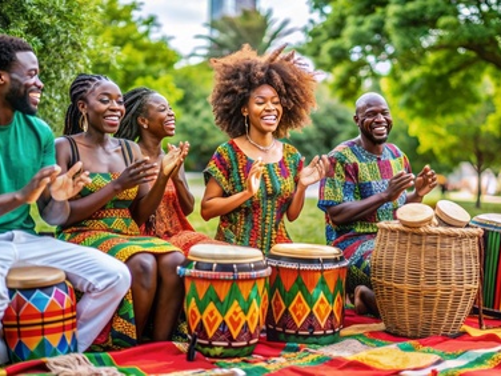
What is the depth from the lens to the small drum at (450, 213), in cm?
448.4
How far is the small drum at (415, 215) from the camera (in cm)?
428.9
